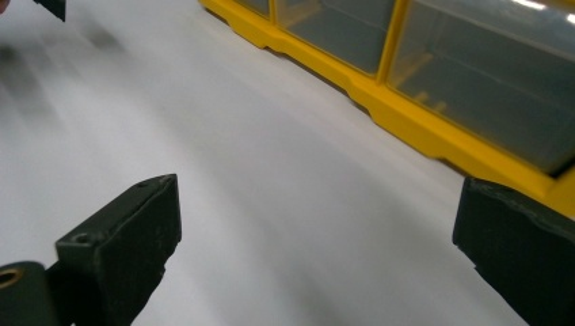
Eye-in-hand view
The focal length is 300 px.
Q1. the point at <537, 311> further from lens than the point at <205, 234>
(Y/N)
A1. N

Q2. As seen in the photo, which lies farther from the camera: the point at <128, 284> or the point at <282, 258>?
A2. point at <282, 258>

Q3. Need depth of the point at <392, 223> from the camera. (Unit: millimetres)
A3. 179

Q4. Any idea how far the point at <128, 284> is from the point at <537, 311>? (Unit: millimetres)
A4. 92

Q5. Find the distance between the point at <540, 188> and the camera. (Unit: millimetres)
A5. 164

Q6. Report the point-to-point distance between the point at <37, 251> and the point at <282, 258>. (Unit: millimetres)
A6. 145

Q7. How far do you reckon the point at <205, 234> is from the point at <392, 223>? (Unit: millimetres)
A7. 113

